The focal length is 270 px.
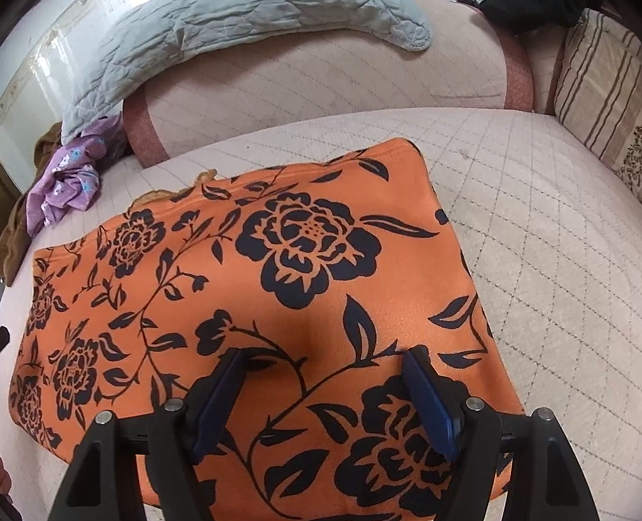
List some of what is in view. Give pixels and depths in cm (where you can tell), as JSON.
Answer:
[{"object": "pink bolster", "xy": [316, 75], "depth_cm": 33.2}, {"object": "striped cushion", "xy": [609, 101]}]

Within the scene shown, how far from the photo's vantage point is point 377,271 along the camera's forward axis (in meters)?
0.138

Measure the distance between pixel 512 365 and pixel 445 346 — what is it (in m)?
0.058

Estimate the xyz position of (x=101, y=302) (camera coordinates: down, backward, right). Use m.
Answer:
(0.032, -0.168, -0.188)

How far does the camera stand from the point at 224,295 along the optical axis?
0.140 m

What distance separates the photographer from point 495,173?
22.1cm

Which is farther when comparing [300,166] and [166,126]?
[166,126]

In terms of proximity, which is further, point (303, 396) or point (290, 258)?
point (290, 258)

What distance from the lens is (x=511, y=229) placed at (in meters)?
0.179

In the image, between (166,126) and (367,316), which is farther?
(166,126)

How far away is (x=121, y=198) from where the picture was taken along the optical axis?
333 mm

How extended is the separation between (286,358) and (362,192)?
0.113 m

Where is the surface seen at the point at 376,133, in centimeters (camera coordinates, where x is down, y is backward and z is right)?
(-15.8, -29.7, 6.7)

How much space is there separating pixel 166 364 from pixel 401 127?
0.349 m

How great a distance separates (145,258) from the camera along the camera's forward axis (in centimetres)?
18.5

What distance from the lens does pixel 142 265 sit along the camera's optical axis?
18.1cm

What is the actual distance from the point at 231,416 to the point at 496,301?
0.172 meters

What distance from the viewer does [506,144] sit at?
0.833ft
